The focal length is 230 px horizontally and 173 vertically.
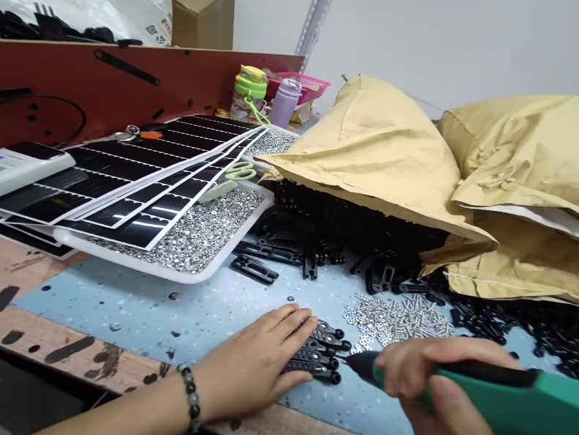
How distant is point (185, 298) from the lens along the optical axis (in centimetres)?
30.6

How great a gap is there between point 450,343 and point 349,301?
0.815 ft

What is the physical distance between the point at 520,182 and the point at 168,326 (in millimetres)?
604

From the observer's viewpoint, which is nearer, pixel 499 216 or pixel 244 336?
pixel 244 336

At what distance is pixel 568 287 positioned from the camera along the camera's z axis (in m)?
0.405

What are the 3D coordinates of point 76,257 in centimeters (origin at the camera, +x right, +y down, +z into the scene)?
(-27.0, 6.7, 31.2)

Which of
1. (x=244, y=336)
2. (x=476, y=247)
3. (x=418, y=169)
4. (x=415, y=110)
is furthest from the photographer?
(x=415, y=110)

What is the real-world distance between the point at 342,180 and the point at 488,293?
0.398 meters

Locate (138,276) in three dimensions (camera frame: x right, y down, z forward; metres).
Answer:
(-0.193, 0.101, 0.311)

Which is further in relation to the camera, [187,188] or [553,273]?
[553,273]

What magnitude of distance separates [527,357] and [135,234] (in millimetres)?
700

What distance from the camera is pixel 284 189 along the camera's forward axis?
42.2 cm

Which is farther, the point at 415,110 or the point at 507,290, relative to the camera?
the point at 415,110

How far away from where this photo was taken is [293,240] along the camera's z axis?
409 mm

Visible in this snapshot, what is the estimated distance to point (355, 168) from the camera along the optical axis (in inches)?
13.79

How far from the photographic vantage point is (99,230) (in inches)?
11.21

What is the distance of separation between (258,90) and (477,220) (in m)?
0.702

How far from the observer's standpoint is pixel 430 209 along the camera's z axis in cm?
34.4

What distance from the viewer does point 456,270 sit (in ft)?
1.357

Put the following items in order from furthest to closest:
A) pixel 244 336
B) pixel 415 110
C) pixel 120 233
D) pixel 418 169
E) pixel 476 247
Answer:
1. pixel 415 110
2. pixel 418 169
3. pixel 476 247
4. pixel 120 233
5. pixel 244 336

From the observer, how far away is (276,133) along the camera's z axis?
0.622m

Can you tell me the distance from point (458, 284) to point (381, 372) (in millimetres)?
357

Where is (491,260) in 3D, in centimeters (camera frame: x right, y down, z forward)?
(39.5, 11.2, 42.4)
